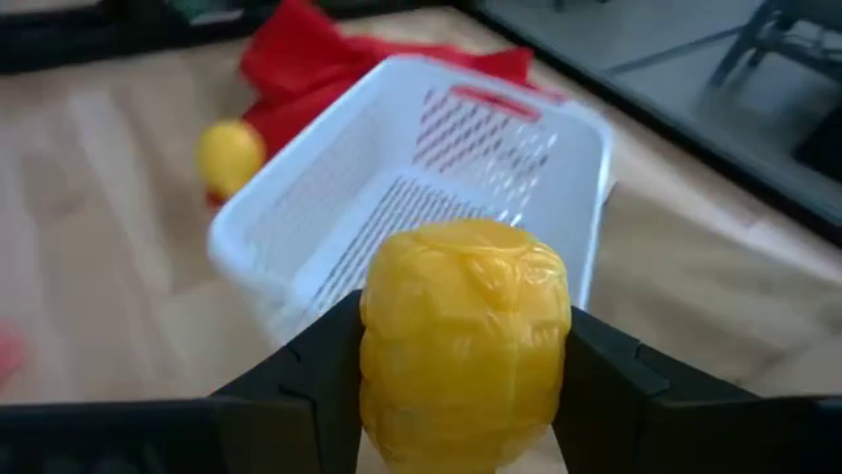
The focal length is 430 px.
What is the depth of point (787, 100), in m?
2.369
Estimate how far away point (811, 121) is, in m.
2.232
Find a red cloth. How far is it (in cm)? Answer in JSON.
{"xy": [303, 65], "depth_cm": 35.0}
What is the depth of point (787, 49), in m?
2.361
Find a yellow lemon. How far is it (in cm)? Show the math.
Position in the image: (232, 149)
Edges: (203, 178), (253, 129)
Span in the image = √((253 - 203)² + (178 - 129)²) = 70 px
Real span ≈ 4.6 cm
Depth = focal length × real span / span in the image = 430 × 4.6 / 70 = 28.3 cm
